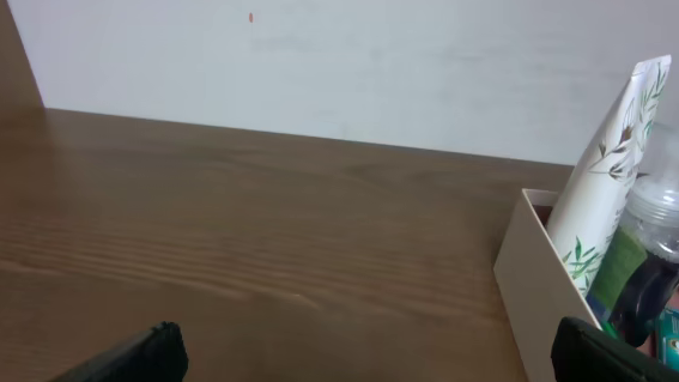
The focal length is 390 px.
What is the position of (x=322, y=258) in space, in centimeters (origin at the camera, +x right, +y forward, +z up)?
(-1.6, 37.3, -6.5)

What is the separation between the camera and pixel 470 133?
59.4 centimetres

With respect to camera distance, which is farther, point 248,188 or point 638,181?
point 248,188

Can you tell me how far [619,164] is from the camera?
0.23m

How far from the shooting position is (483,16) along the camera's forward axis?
0.51m

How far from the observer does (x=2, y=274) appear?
1.101 ft

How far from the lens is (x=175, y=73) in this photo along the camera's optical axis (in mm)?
612

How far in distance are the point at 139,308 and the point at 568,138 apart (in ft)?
1.96

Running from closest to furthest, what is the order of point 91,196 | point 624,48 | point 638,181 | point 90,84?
1. point 638,181
2. point 91,196
3. point 624,48
4. point 90,84

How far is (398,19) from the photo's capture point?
53.1 centimetres

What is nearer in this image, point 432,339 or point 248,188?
point 432,339

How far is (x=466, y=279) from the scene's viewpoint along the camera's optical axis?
35.7cm

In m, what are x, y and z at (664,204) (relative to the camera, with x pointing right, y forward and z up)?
(0.221, 0.251, -0.009)

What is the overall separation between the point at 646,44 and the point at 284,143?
52.1 centimetres

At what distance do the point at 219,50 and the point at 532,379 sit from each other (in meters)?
0.56

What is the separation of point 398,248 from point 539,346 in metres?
0.16

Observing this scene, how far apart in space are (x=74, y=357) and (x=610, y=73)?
2.214 feet

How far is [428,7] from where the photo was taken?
1.703 ft

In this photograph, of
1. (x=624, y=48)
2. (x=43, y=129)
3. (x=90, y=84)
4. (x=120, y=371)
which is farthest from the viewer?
(x=90, y=84)

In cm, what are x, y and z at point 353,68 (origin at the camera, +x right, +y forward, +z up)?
(2.2, 57.1, 17.7)

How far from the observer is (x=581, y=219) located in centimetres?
25.3

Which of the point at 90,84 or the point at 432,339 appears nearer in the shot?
the point at 432,339

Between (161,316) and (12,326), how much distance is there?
3.95 inches
